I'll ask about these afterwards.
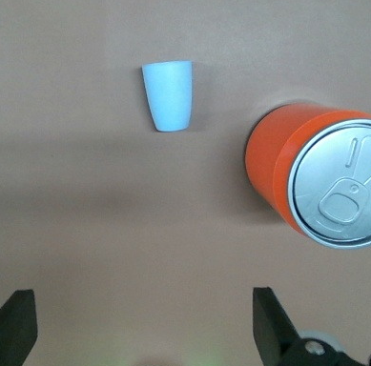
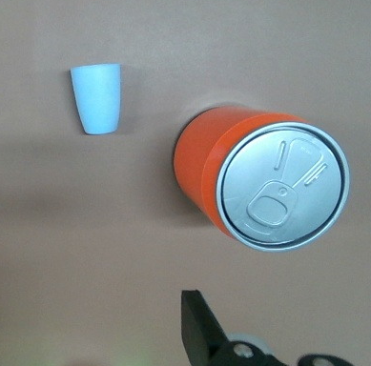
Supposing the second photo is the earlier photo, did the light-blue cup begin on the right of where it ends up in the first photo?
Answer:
No.
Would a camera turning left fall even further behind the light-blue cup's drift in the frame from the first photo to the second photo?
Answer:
No.
